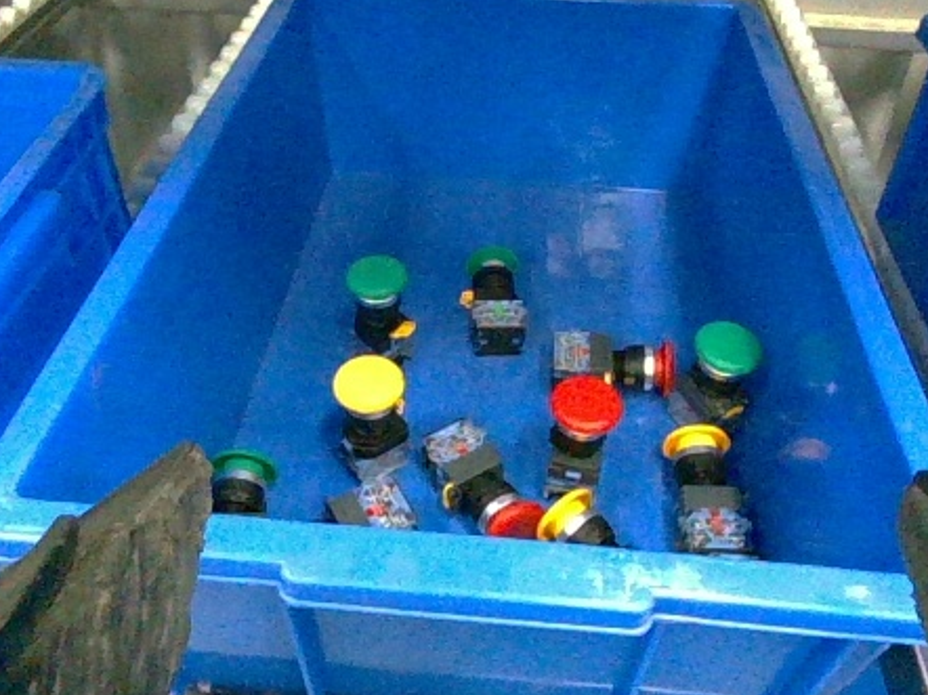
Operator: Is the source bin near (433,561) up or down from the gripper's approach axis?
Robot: down
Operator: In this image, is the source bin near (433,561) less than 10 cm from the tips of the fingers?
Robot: nope
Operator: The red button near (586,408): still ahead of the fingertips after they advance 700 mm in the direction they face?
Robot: nope
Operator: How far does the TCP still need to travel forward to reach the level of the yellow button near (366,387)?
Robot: 29.9 cm
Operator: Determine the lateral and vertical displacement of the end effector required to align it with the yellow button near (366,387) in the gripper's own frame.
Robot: 6.6 cm left, 20.6 cm down
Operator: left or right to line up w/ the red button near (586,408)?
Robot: right
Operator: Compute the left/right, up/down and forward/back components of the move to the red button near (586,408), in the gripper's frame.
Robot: 5.5 cm right, 21.4 cm down, 29.0 cm forward
